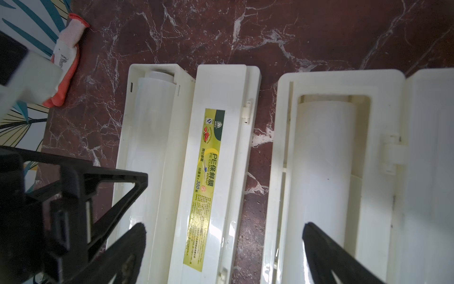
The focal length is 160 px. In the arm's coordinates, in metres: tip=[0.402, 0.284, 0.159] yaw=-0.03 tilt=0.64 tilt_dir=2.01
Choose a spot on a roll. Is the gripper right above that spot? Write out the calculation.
Roll: pixel (324, 160)
Where the gripper would land: (255, 187)
Offset right in the image ≈ 0.071 m
Offset up in the image ≈ 0.039 m
Image right, in the arm's axes = (cos(yaw), sin(yaw)) = (cos(-0.03), sin(-0.03)) = (1.000, -0.030)
Image up, in the arm's axes = (-sin(yaw), cos(yaw)) = (0.030, 1.000)
Move = offset right · image right + offset up · image up = 0.071 · (1.000, -0.030) + 0.039 · (0.030, 1.000) = (0.072, 0.037) m
Goal = tip + move = (0.402, 0.284) + (0.072, 0.037) = (0.474, 0.321) m
Distance to move = √(0.072² + 0.037²) = 0.081 m
Lined up (within 0.02 m)? 0.081 ≥ 0.02, so no
